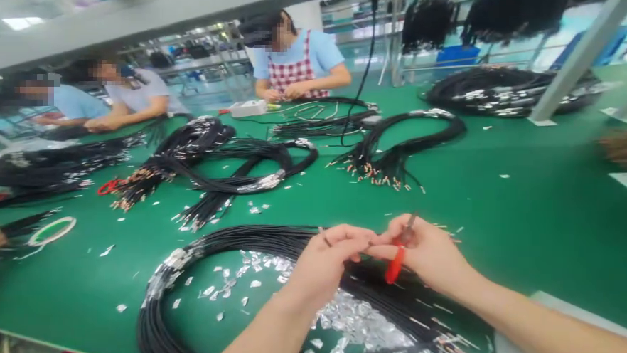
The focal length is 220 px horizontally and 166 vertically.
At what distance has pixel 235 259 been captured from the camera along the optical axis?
0.397 meters

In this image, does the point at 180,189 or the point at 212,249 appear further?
the point at 180,189

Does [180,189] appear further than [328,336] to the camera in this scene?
Yes

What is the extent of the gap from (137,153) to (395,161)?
986 millimetres

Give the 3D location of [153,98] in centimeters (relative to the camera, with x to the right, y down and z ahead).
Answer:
(-98.4, -63.5, 133.4)

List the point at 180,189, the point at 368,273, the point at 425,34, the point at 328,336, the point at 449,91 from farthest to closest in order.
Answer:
the point at 425,34 → the point at 449,91 → the point at 180,189 → the point at 368,273 → the point at 328,336

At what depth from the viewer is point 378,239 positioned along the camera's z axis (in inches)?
10.24

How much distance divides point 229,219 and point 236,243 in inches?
3.61

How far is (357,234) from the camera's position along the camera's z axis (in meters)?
0.252

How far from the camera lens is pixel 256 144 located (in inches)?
29.32

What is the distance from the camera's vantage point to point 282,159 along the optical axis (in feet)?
1.981

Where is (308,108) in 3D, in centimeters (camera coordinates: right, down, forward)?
(-2.7, -39.6, 98.0)

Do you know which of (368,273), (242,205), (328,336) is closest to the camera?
(328,336)

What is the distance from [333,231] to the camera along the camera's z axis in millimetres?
254

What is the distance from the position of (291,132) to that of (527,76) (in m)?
0.840

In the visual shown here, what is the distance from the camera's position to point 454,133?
0.614 metres

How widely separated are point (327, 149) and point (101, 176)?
814mm

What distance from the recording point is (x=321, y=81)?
37.37 inches

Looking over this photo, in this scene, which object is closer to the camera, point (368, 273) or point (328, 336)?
point (328, 336)

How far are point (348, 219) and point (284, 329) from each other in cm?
27.2

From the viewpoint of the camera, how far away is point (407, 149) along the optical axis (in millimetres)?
579

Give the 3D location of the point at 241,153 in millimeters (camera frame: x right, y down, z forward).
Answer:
(-238, -101, 726)

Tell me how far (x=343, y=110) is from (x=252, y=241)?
0.733 metres
